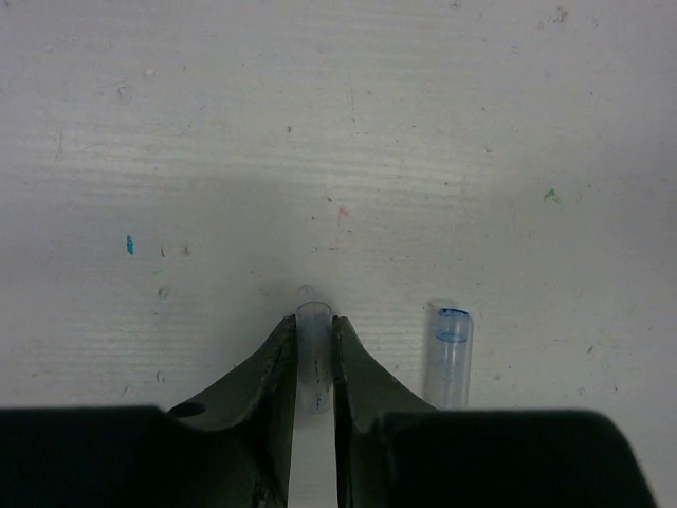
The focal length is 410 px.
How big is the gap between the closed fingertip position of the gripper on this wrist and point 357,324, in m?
0.014

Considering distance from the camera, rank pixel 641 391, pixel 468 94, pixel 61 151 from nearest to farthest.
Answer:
pixel 61 151 → pixel 468 94 → pixel 641 391

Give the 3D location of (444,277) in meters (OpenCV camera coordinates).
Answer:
(0.038, 0.008, 0.159)

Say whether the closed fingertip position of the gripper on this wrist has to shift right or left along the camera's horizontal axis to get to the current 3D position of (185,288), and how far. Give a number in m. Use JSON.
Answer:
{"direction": "left", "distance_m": 0.047}

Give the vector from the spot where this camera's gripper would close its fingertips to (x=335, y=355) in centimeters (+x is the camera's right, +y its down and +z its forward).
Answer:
(0.6, 0.3, -3.4)

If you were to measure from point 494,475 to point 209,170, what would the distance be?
130 millimetres

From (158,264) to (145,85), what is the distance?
5.9 centimetres

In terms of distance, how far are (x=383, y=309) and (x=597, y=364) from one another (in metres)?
0.100

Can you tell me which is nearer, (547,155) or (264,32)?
(264,32)

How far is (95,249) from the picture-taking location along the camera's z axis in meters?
0.135

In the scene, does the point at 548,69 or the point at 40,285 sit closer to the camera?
the point at 40,285

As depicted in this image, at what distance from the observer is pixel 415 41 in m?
0.146

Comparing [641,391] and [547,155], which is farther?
[641,391]

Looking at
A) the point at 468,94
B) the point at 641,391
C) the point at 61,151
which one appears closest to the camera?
the point at 61,151

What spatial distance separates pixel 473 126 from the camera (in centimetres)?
15.4

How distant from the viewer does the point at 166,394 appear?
145 millimetres

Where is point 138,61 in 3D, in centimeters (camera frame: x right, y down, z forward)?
(-6.7, -6.3, 13.1)

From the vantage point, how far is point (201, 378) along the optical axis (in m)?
0.147

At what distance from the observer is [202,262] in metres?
0.142

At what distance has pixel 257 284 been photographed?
146 millimetres

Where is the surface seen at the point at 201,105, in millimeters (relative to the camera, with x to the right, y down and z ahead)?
(-48, -50, 136)

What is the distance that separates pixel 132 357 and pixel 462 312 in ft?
0.394

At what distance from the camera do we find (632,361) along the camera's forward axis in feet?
0.589

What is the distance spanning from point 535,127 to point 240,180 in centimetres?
11.3

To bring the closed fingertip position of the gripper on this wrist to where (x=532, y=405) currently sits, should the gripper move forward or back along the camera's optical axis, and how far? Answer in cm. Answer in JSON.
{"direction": "forward", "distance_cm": 2.5}

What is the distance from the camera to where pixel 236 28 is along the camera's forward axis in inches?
5.33

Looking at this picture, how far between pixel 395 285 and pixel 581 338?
0.087 m
